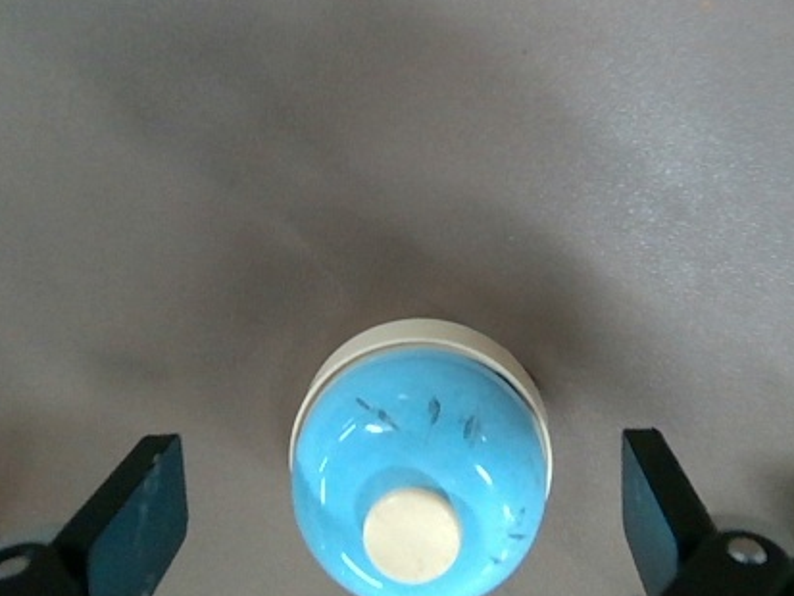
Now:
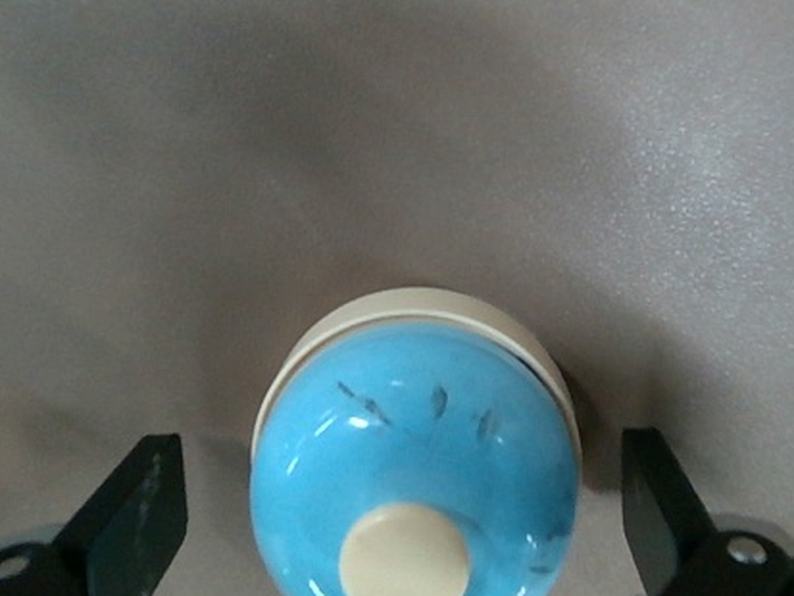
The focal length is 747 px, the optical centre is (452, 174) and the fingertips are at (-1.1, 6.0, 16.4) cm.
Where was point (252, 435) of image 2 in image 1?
[290, 440]
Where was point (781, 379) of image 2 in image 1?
[712, 380]
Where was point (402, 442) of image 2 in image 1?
[407, 442]
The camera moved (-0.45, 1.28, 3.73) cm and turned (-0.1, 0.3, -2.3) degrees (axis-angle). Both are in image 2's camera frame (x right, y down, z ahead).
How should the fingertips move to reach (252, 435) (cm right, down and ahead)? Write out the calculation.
Same point in image 1: (290, 440)
Lens distortion: small
Corrected for the turn = (290, 440) rotated by (0.1, -0.3, 2.3) degrees = (275, 432)
Parallax in x = 275 - 252 = 23 px
Pixels from centre = 275 - 452 = -177 px
Depth = (focal length * move right - pixels from centre * move ahead) / parallax = (747 * (-0.45) - (-177) * 3.73) / 23 = (-336.15 - (-660.21)) / 23 = 324.06 / 23 = 14.1 cm
Right of the camera = (x - centre x) * depth / focal length = (252 - 452) * 14.1 / 747 = -3.8 cm
Down from the camera = (y - centre y) * depth / focal length = (435 - 174) * 14.1 / 747 = 4.9 cm
From the fingertips = (right, down, depth) - fingertips = (-3.8, 4.9, 14.1) - (-1.1, 6.0, 16.4) = (-2.7, -1.1, -2.3) cm
Would closing now pinch that exact spot? maybe
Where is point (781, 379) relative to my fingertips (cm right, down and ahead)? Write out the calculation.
Same point in image 1: (712, 380)
Lens distortion: small
Corrected for the turn = (712, 380) rotated by (0.1, -0.3, 2.3) degrees = (699, 388)
Parallax in x = 699 - 781 = -82 px
Pixels from centre = 699 - 452 = 247 px
Depth = (focal length * move right - pixels from centre * move ahead) / parallax = (747 * (-0.45) - 247 * 3.73) / (-82) = (-336.15 - 921.31) / (-82) = -1257.46 / (-82) = 15.3 cm
Right of the camera = (x - centre x) * depth / focal length = (781 - 452) * 15.3 / 747 = 6.7 cm
Down from the camera = (y - centre y) * depth / focal length = (379 - 174) * 15.3 / 747 = 4.2 cm
From the fingertips = (right, down, depth) - fingertips = (6.7, 4.2, 15.3) - (-1.1, 6.0, 16.4) = (7.8, -1.8, -1.1) cm
Would closing now pinch that exact spot? no
